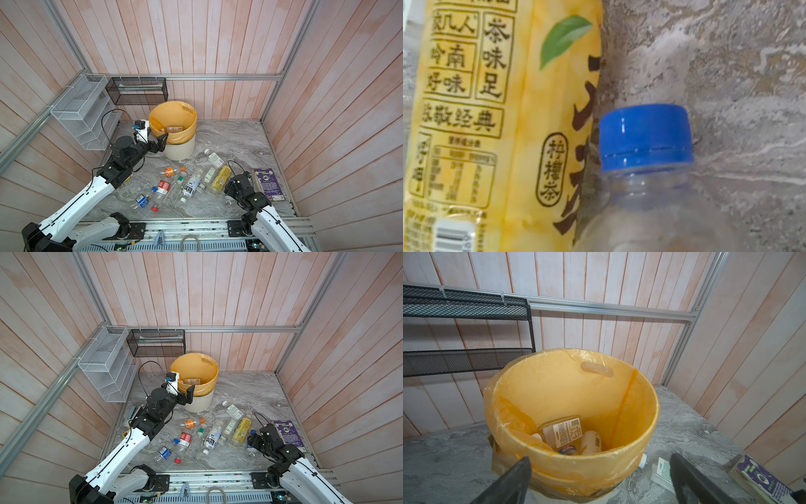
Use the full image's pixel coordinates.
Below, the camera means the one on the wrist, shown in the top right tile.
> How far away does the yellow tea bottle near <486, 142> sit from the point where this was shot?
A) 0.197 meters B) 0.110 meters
B
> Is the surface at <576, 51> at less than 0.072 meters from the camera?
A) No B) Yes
A
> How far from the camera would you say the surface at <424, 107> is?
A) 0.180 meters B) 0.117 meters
B
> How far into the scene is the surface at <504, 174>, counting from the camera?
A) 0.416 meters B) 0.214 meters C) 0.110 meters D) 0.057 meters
C
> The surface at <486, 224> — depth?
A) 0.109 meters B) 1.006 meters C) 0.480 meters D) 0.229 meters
A
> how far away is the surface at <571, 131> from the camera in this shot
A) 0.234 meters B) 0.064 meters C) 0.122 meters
C
